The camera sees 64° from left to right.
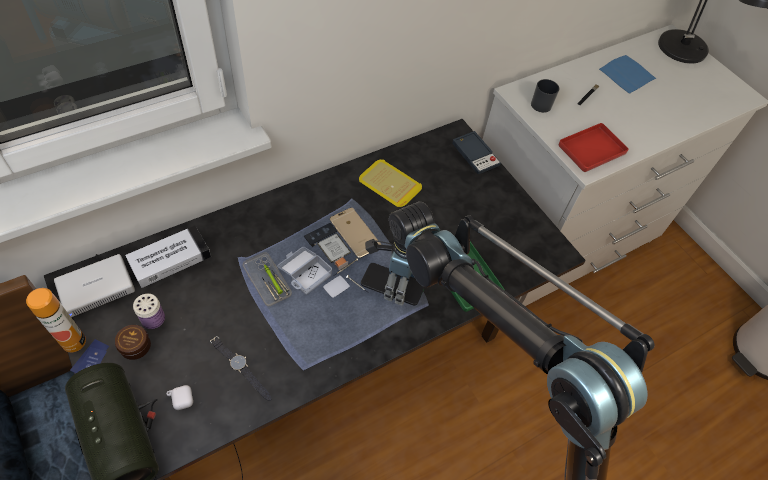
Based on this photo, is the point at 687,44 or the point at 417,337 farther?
the point at 687,44

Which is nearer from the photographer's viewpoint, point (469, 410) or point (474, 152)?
point (474, 152)

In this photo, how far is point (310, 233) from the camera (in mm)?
1690

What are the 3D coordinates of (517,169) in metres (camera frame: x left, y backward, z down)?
(-0.443, -2.039, -0.234)

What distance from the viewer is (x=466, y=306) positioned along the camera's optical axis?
159.7 cm

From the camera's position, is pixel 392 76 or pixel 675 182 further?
pixel 675 182

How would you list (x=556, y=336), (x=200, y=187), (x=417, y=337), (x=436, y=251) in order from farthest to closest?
(x=200, y=187) > (x=417, y=337) > (x=436, y=251) > (x=556, y=336)

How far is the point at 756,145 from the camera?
2314mm

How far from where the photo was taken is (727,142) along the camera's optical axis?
7.056ft

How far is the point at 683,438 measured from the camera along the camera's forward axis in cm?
221.3

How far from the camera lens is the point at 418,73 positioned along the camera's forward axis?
1750mm

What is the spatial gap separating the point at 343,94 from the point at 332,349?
678 millimetres

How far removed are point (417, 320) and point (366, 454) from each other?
76.7cm

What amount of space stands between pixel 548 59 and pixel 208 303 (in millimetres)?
1333

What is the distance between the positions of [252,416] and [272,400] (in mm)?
56

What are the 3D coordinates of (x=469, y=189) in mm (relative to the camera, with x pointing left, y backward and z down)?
(-255, -1829, -150)

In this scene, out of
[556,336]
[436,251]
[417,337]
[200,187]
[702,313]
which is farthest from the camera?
[702,313]

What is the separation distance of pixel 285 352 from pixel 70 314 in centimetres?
53.0

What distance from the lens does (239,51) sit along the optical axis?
138.9cm

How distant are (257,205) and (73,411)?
71.0 cm

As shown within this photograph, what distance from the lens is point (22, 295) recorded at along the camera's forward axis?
1.44 m

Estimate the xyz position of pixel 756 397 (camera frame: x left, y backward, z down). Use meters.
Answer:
(-1.409, -2.324, 0.596)

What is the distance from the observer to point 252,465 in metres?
2.06
